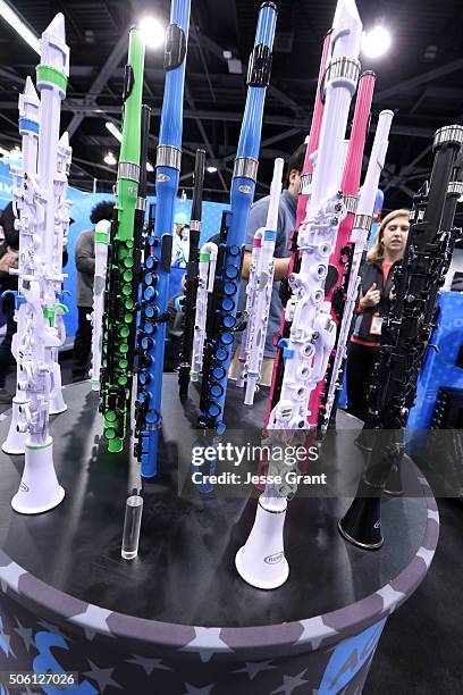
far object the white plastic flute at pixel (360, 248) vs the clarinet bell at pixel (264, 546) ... white plastic flute
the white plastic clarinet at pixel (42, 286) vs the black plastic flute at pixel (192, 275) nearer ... white plastic clarinet
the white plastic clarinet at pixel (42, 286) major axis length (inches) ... 24.5
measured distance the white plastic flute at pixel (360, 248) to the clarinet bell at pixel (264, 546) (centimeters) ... 53.6
